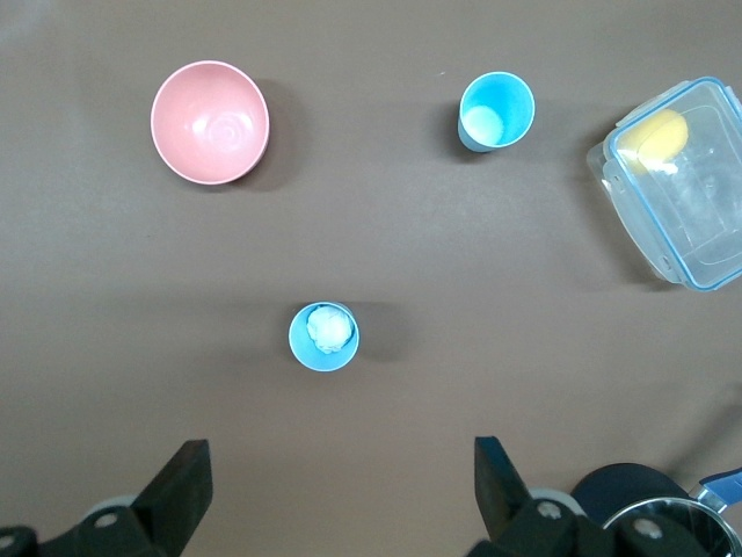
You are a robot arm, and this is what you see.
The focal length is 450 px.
- Looking at the pink bowl, how wide is it in inches?
- 5.1 in.
- Distance of the pink bowl from the lens in inches?
- 21.0 in.
